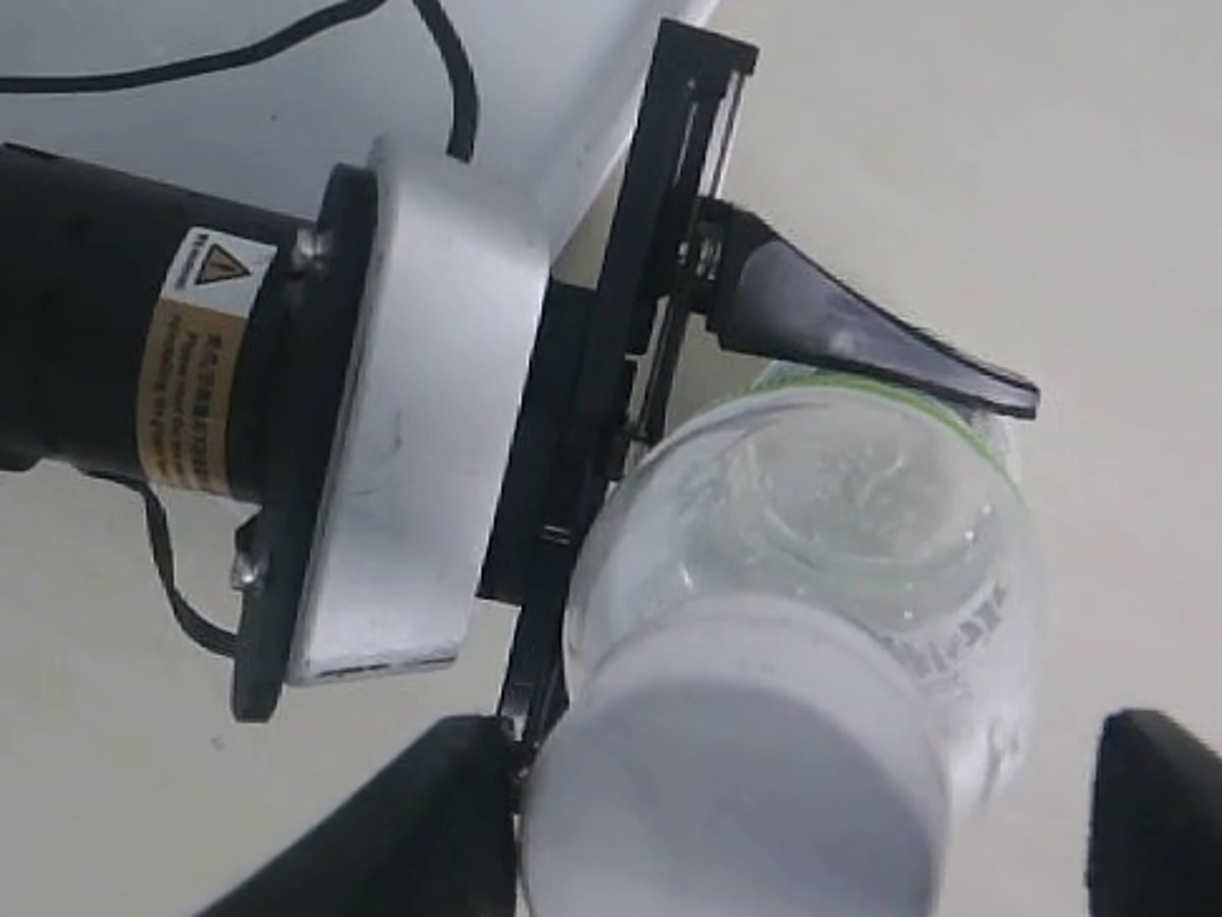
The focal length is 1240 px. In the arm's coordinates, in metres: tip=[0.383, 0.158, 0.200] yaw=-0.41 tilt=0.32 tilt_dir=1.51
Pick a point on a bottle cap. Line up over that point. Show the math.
Bottle cap: pixel (736, 872)
Going straight down, the gripper lands at: (809, 807)
Gap right in the image ≈ -0.005 m
Gap up in the image ≈ -0.003 m
Image right, in the arm's axes = (cos(yaw), sin(yaw)) = (cos(-0.41), sin(-0.41)) = (0.917, -0.399)
Image up, in the arm's axes = (-sin(yaw), cos(yaw)) = (0.399, 0.917)
Move = gap right · image right + gap up · image up = -0.005 · (0.917, -0.399) + (-0.003) · (0.399, 0.917) = (-0.006, -0.001) m
New position = tip + move = (0.383, 0.158) + (-0.006, -0.001) = (0.377, 0.157) m
Length of the move = √((-0.006)² + (-0.001)²) = 0.006 m
Already lined up (within 0.02 m)? 0.006 < 0.02, so yes
